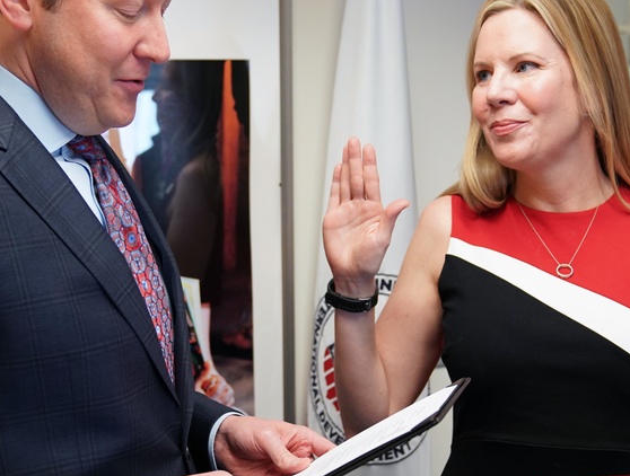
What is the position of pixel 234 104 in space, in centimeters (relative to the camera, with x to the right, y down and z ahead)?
(-19, -32, 230)

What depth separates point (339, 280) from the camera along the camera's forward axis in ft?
5.16

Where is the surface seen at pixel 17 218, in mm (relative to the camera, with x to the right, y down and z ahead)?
(-325, -21, 1045)

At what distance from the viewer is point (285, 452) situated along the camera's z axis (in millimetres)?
1316

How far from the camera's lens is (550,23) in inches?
62.4

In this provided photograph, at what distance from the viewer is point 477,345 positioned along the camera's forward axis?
5.09ft

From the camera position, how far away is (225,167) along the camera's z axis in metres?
2.31

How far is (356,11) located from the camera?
2253mm

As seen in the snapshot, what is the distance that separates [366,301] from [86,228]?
23.3 inches

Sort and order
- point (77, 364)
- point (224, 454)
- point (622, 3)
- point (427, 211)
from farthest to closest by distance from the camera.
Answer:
point (622, 3)
point (427, 211)
point (224, 454)
point (77, 364)

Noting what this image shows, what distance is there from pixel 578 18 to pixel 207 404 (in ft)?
2.85

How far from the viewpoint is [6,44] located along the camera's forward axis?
113 centimetres

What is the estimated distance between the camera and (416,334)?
1.67 m

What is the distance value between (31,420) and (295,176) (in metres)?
1.40

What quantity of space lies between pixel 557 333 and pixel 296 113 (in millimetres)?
1058

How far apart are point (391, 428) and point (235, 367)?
1.29 meters

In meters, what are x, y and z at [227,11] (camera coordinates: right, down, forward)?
(-0.21, -0.53, 2.27)

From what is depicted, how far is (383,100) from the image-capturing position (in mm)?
2262

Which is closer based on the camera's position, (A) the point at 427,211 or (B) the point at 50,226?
(B) the point at 50,226

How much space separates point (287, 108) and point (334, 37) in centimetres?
22

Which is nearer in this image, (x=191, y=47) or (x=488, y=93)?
(x=488, y=93)

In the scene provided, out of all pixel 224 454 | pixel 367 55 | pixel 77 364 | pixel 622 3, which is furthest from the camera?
pixel 622 3

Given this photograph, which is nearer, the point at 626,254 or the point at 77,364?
the point at 77,364
